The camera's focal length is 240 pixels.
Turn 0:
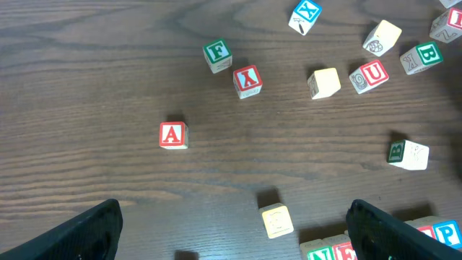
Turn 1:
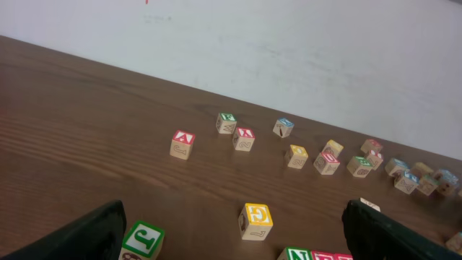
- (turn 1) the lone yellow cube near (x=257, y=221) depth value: 27 centimeters.
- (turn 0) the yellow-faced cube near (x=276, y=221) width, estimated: 3 centimeters.
